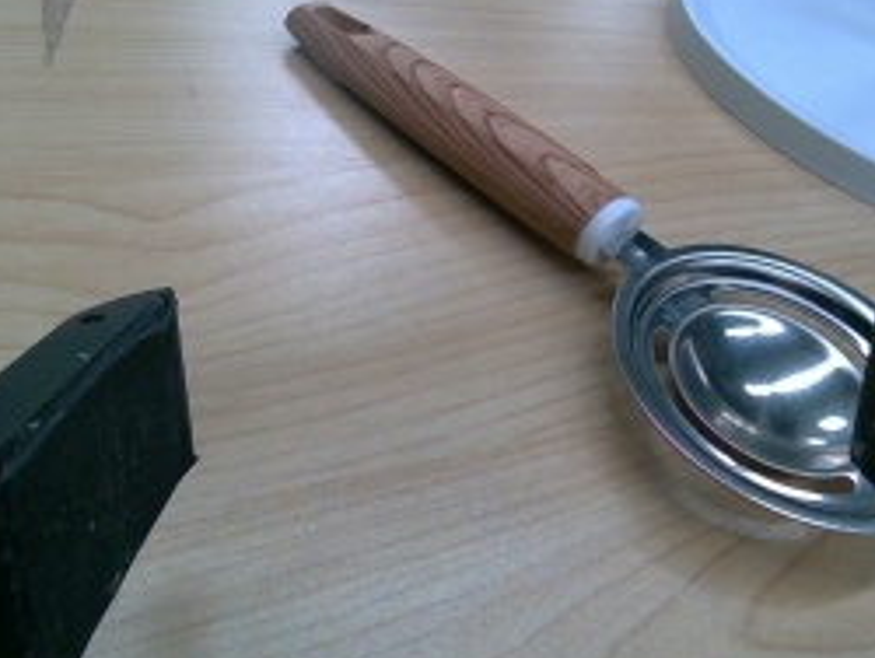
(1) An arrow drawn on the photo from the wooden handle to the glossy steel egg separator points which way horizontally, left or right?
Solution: right
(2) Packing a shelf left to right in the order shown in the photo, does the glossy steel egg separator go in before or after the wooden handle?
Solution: after
